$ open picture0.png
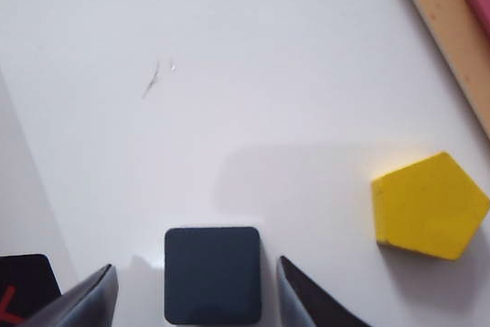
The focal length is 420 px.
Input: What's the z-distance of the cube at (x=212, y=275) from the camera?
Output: 13.8 cm
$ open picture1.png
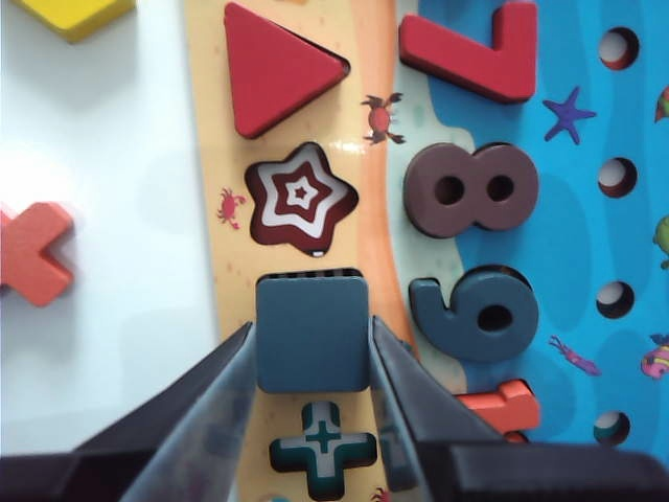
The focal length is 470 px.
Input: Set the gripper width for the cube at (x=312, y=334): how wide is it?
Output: 3.1 cm
